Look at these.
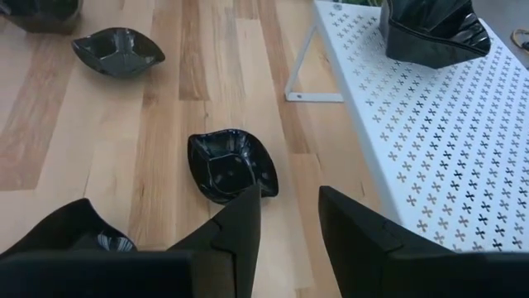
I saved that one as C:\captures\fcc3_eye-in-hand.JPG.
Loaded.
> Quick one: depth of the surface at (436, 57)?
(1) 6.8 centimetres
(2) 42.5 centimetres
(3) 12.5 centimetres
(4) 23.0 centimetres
(4)
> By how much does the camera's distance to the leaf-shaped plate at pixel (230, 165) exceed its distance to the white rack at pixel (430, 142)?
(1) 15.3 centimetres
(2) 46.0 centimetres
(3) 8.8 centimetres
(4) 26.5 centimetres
(3)
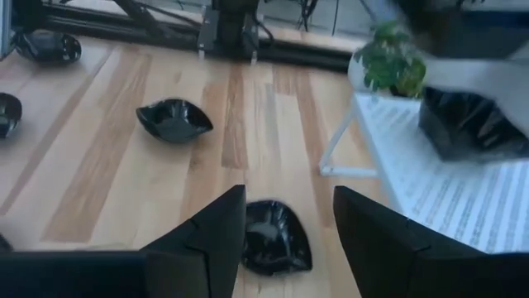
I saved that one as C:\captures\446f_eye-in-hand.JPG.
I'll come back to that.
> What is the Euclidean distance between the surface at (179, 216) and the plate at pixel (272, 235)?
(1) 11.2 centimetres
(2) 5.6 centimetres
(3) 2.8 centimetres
(1)
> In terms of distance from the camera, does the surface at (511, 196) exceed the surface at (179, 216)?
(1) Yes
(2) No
(2)
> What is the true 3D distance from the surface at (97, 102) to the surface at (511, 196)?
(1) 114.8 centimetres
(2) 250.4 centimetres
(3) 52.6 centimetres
(3)
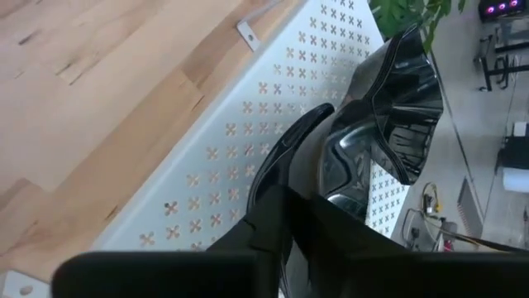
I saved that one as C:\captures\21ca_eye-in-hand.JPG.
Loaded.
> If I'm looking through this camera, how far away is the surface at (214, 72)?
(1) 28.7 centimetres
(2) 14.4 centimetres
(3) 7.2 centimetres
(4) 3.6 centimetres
(1)
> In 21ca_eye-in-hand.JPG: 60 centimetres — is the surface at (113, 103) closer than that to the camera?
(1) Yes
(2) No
(1)
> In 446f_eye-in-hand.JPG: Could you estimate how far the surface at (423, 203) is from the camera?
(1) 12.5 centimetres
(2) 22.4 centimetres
(2)
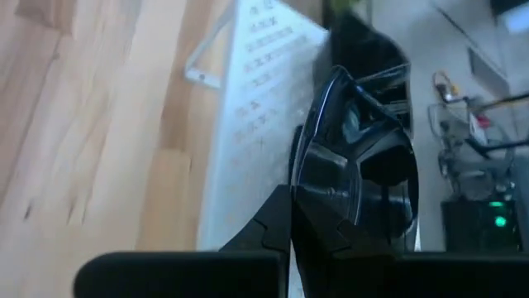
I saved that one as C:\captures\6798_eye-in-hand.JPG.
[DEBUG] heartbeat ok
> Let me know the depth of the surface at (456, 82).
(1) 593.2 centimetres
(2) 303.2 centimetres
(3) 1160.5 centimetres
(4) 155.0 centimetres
(2)
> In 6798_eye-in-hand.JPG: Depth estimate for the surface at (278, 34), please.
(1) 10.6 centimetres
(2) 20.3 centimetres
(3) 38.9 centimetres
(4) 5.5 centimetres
(2)
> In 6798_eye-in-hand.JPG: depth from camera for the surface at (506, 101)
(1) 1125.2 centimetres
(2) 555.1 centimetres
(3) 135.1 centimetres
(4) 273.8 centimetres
(4)
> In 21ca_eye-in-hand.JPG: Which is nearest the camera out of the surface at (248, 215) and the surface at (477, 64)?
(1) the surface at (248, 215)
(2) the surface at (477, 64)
(1)
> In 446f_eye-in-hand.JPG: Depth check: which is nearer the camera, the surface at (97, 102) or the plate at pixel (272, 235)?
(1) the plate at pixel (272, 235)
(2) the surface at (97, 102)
(1)
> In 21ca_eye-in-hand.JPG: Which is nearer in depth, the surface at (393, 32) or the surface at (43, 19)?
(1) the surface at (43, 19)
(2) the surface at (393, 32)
(1)
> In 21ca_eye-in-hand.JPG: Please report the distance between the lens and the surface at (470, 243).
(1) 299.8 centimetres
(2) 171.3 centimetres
(1)
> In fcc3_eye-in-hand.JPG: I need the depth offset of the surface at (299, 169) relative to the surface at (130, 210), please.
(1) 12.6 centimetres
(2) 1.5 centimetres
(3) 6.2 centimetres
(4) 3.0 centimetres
(3)
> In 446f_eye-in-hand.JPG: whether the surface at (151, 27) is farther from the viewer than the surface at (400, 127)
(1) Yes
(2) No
(1)
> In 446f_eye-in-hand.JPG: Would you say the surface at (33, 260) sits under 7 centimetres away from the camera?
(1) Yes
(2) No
(1)
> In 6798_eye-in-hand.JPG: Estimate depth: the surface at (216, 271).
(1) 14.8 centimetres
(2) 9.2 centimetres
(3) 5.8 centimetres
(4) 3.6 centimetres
(4)
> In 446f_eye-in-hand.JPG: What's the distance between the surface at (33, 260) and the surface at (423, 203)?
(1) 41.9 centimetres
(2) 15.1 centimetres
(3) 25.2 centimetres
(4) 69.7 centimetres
(3)
